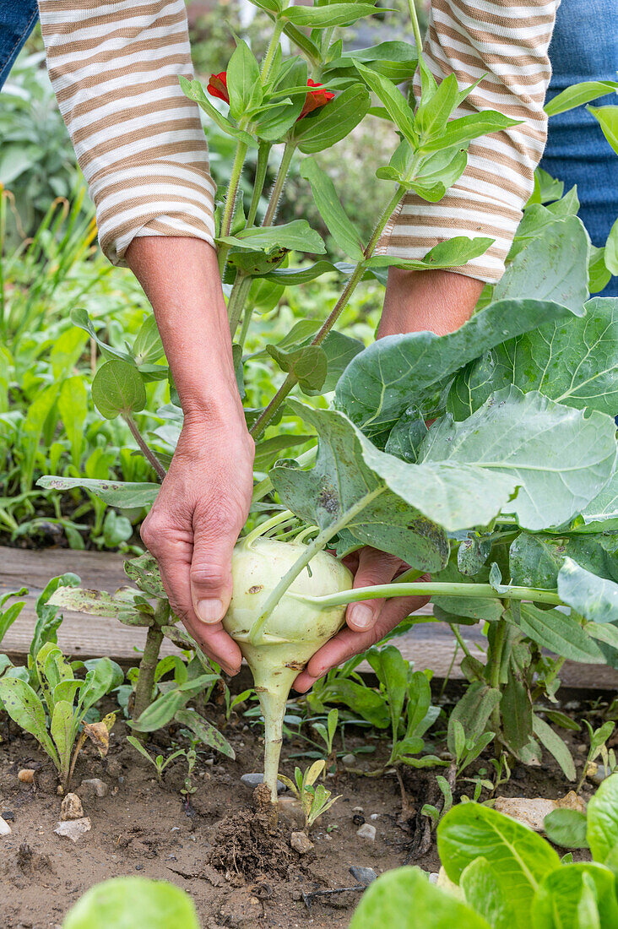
Please estimate how far the surface at column 268, row 679 lies from the kohlrabi bulb at pixel column 280, row 625. -> about 2.0in
Between the kohlrabi leaf at pixel column 387, row 491 and the flower stem at pixel column 332, row 315, which is at greater depth? -> the flower stem
What's the length of the vector from the flower stem at pixel column 332, row 315 to the kohlrabi leaf at pixel column 387, row 491? -> about 8.2in
